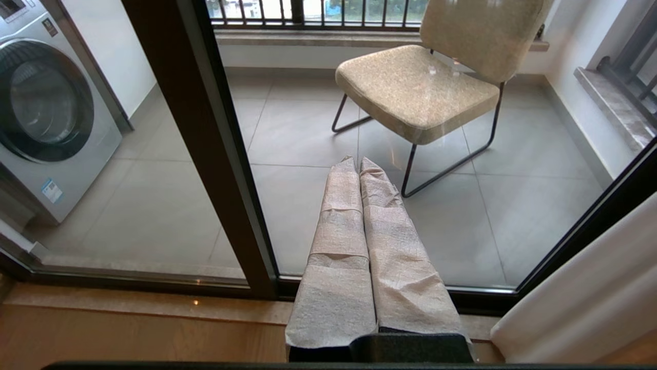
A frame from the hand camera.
| the surface at (147, 278) distance from viewpoint | 124.9 cm |
| the surface at (234, 183) distance from viewpoint | 76.4 cm |
| the surface at (118, 306)/the surface at (248, 265) closer to camera | The surface at (248, 265) |
| sensor-to-surface at (169, 332) distance | 118.6 cm |
| the surface at (147, 278) ↔ the surface at (234, 183) distance | 75.8 cm |
| depth reading for the surface at (250, 334) | 118.6 cm |
| the surface at (183, 283) distance from lens | 124.0 cm |
